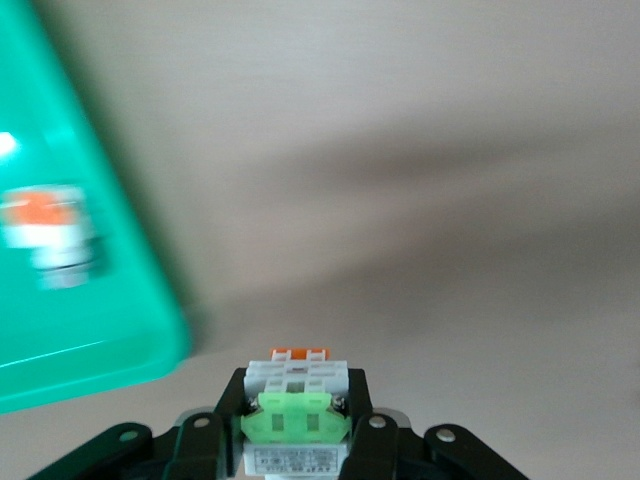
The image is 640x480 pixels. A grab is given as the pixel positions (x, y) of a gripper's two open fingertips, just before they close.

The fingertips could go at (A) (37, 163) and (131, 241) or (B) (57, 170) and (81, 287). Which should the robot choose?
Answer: B

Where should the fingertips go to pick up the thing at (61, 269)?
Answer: [[56, 173], [88, 284]]

